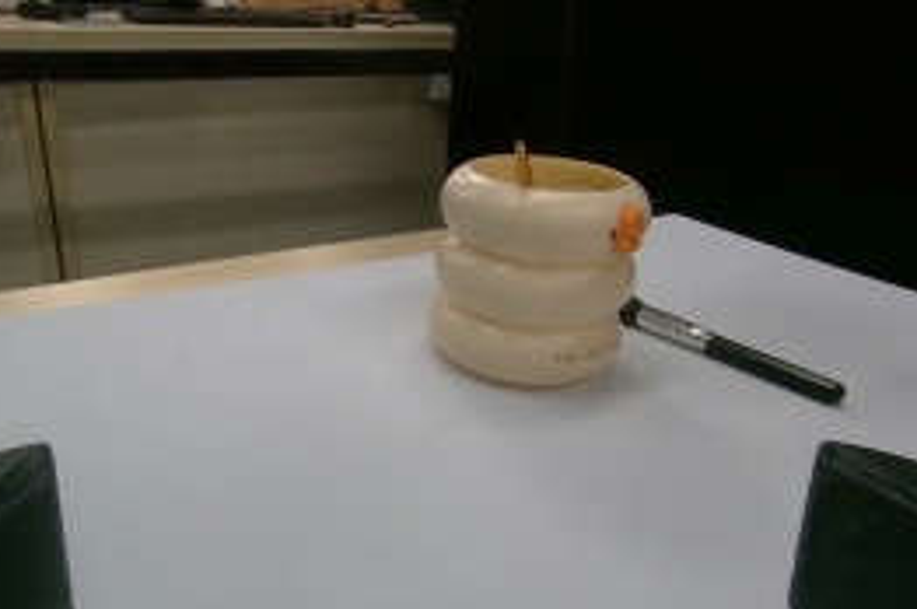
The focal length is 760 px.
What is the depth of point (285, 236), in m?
1.83
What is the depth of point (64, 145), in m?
1.45
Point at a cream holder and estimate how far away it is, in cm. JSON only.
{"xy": [533, 260], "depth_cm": 35.2}
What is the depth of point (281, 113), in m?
1.68
